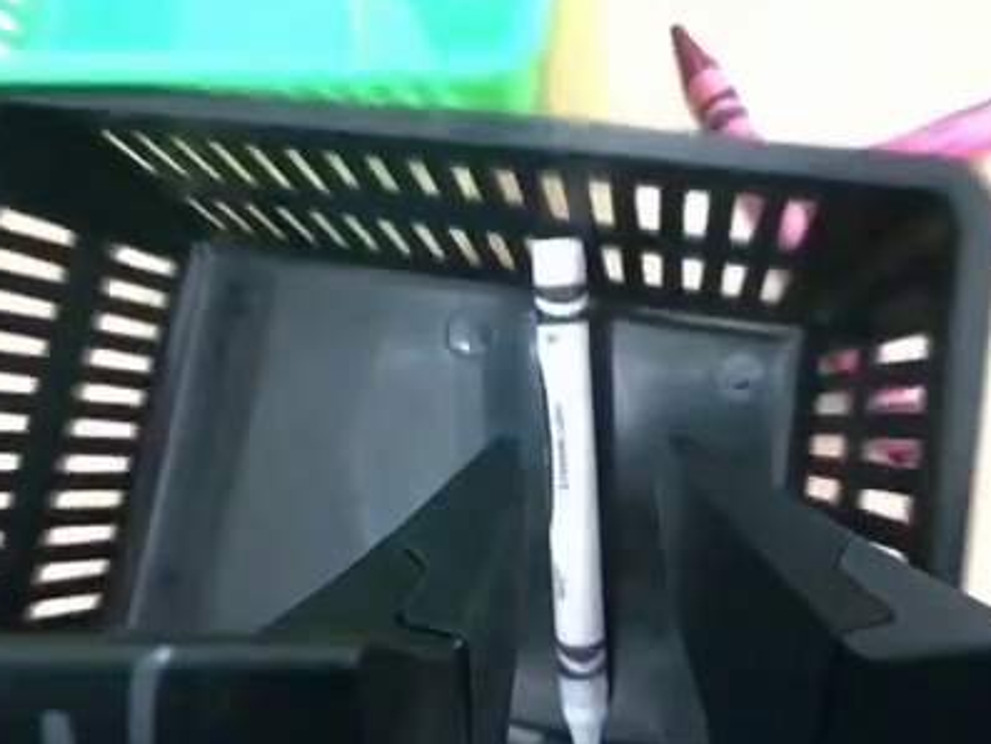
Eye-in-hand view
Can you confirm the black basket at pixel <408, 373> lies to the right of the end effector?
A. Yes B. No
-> B
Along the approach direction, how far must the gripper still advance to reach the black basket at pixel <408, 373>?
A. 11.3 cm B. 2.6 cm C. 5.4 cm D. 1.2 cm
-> C
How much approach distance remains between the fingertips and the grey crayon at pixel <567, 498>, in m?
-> 0.020 m
